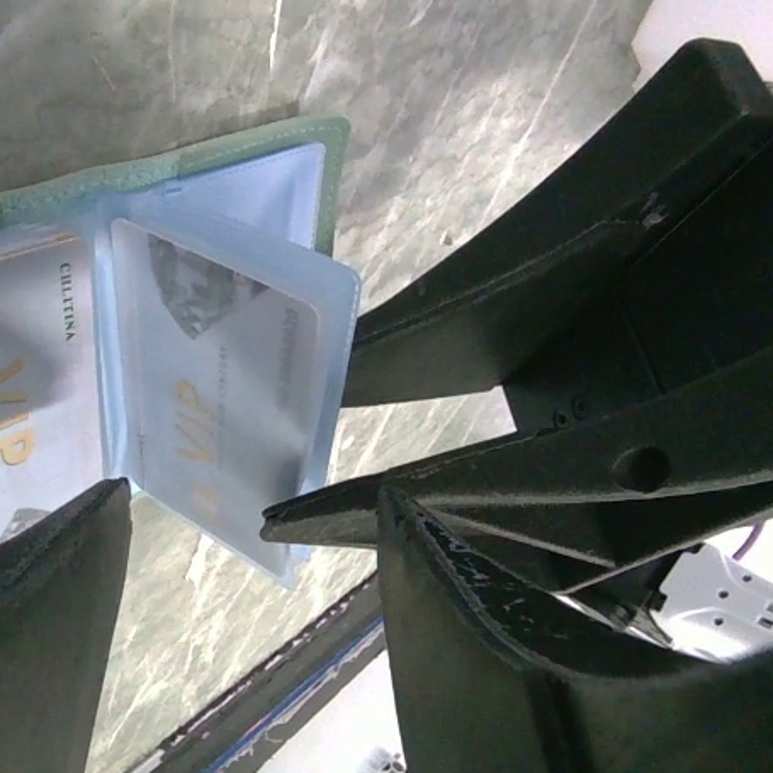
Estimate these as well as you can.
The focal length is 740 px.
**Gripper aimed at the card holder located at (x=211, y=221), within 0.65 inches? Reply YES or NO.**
NO

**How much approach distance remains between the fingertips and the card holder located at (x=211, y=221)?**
1.8 inches

